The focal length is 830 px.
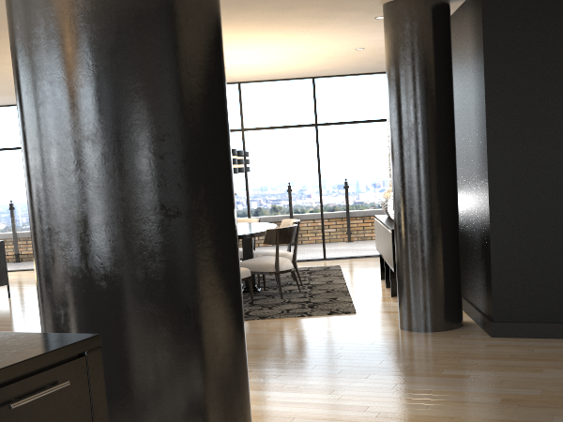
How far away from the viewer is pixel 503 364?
567cm

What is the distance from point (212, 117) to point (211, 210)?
39 cm

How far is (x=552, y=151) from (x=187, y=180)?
12.2 ft

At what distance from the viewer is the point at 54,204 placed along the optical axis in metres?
3.35

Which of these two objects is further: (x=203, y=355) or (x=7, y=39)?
(x=7, y=39)

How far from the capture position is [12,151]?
1390 centimetres

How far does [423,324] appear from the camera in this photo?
6888mm

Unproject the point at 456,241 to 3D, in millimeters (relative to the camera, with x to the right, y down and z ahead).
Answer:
(1475, 258, 6938)

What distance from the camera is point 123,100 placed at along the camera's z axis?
10.9ft

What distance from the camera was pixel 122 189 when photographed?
334cm

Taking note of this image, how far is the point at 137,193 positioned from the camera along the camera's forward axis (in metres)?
3.36

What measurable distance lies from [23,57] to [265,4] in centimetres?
357

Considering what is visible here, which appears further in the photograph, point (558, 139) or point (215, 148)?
point (558, 139)

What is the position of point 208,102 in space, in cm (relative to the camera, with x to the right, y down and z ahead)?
(-30, -45, 353)

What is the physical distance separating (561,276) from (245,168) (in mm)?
5089

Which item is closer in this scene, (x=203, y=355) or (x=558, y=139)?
(x=203, y=355)

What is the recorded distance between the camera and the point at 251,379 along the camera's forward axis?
575cm

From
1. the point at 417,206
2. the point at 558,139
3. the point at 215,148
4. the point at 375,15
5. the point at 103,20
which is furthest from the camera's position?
the point at 375,15

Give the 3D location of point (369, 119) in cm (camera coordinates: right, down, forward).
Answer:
(131, -135, 1243)

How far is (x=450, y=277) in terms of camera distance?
271 inches

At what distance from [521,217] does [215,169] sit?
11.6 ft

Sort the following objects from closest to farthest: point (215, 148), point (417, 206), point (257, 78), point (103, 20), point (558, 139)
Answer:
point (103, 20) < point (215, 148) < point (558, 139) < point (417, 206) < point (257, 78)

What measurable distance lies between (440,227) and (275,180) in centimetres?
591
